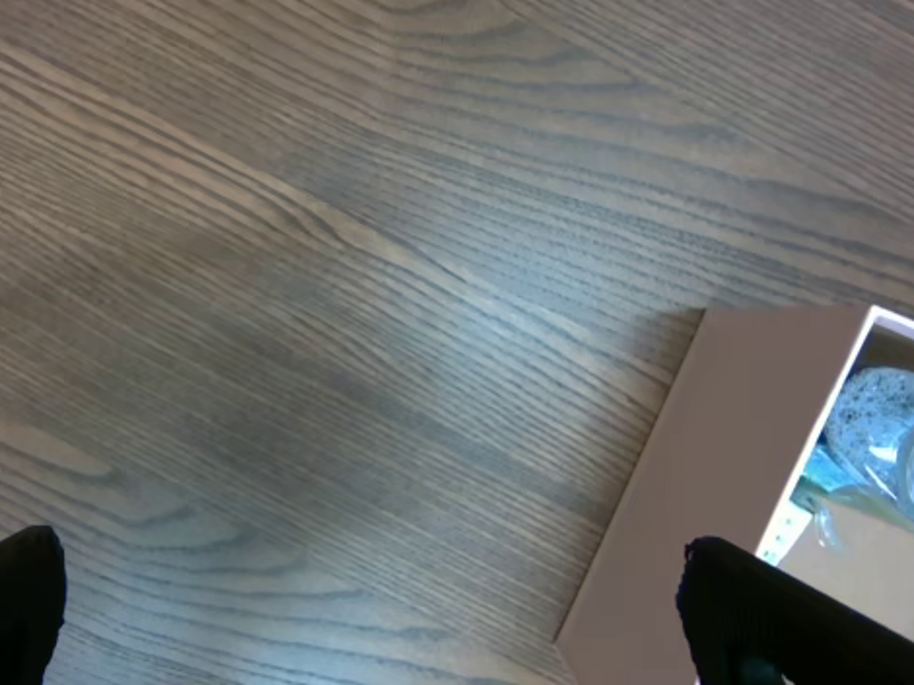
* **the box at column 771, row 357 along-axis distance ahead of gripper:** 14.9 cm
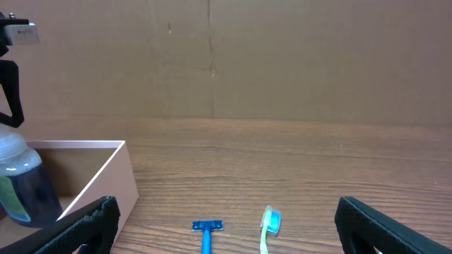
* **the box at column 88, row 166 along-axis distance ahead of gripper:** 20.9 cm
